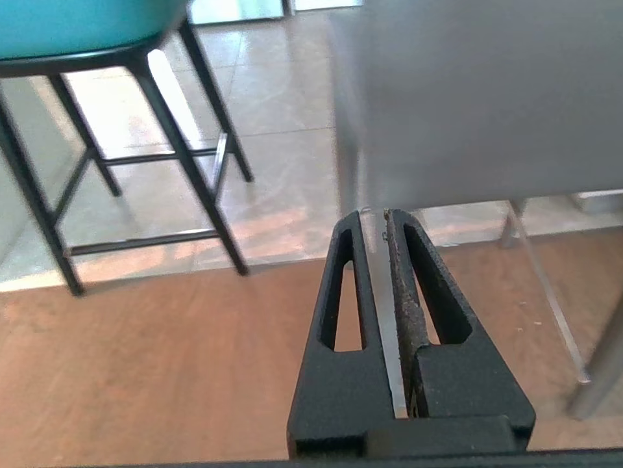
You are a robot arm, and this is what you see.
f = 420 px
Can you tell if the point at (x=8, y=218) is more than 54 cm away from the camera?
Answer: Yes.
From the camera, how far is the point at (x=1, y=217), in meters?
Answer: About 1.166 m.
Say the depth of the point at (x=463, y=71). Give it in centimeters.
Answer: About 27.3 cm.
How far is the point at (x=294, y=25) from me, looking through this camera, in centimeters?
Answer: About 219.9 cm.
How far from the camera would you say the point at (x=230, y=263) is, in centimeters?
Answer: About 106.1 cm.
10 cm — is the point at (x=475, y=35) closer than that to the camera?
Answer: No.
